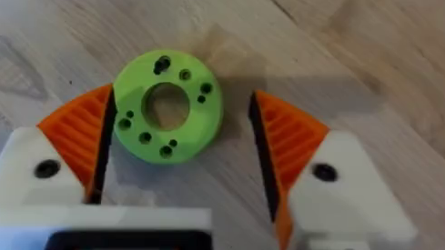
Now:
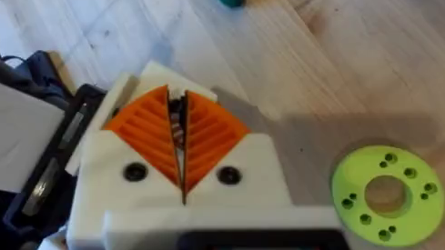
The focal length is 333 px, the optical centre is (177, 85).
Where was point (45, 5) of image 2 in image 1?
out of view
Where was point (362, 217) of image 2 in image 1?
[142, 136]
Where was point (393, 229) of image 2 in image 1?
[174, 143]
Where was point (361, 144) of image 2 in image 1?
[131, 56]
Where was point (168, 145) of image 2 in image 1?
on the gripper
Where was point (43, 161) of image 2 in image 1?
out of view
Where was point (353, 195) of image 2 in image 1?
[130, 113]
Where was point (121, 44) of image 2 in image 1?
out of view
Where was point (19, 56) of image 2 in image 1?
out of view
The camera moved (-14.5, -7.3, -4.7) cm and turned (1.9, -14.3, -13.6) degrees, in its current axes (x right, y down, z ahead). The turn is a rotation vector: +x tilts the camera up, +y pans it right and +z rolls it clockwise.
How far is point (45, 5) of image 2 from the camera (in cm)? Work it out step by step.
Match in image 1: out of view, so can't triangulate
Estimated depth ≈ 46.1 cm
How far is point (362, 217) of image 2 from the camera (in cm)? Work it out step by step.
Match in image 1: (142, 136)
Lens distortion: small
Corrected for the turn = (142, 136) rotated by (-1.9, 14.3, 13.6) degrees = (212, 147)
Parallax in x = 212 - 362 = -150 px
Pixels from centre = 212 - 177 = 35 px
Depth = (focal length * move right - pixels from centre * move ahead) / parallax = (333 * (-14.5) - 35 * (-4.7)) / (-150) = (-4828.5 - (-164.5)) / (-150) = -4664 / (-150) = 31.1 cm
